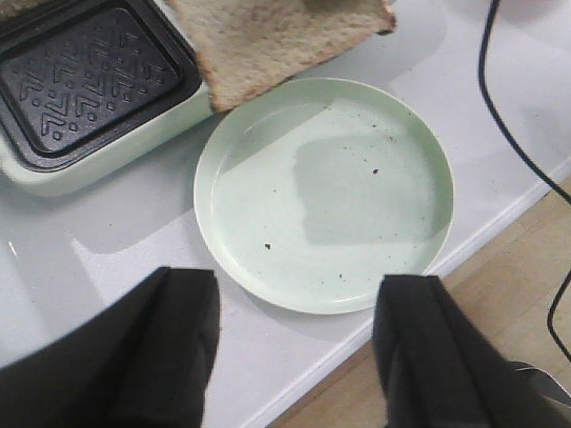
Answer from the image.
depth from camera for the spot at pixel (x=270, y=337)
Options: 0.216 metres | 0.133 metres | 0.351 metres
Answer: 0.351 metres
depth from camera for the spot at pixel (x=327, y=129)
Options: 0.233 metres | 0.403 metres
Answer: 0.403 metres
depth from camera for the spot at pixel (x=294, y=296)
Options: 1.016 metres | 1.721 metres | 0.600 metres | 0.354 metres
Answer: 0.354 metres
depth from camera for the spot at pixel (x=67, y=154)
Options: 0.204 metres | 0.343 metres
Answer: 0.343 metres
